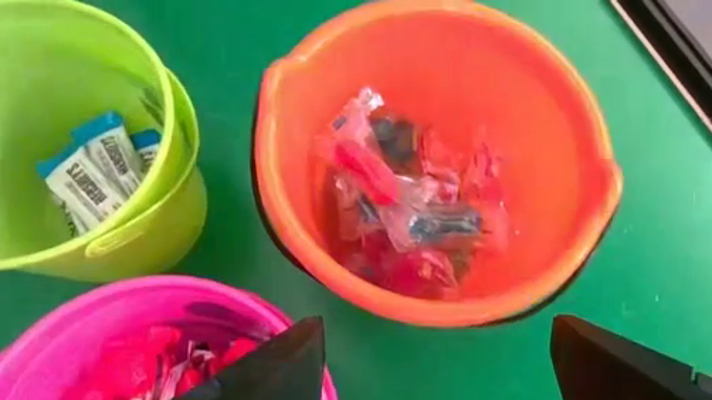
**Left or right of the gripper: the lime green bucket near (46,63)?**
left

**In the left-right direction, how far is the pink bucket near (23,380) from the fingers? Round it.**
17 cm to the left

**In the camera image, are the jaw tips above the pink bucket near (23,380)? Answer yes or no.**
yes

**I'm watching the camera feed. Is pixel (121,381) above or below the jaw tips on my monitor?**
below

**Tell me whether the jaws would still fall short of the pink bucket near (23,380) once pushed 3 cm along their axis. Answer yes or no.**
yes

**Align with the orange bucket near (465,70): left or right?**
right

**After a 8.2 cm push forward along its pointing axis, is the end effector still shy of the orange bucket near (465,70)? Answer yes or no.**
yes

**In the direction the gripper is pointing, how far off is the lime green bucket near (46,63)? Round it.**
19 cm

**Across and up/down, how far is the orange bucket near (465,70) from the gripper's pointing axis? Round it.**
2 cm to the right, 6 cm up

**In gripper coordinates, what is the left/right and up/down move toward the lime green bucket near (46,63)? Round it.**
22 cm to the left, 7 cm up

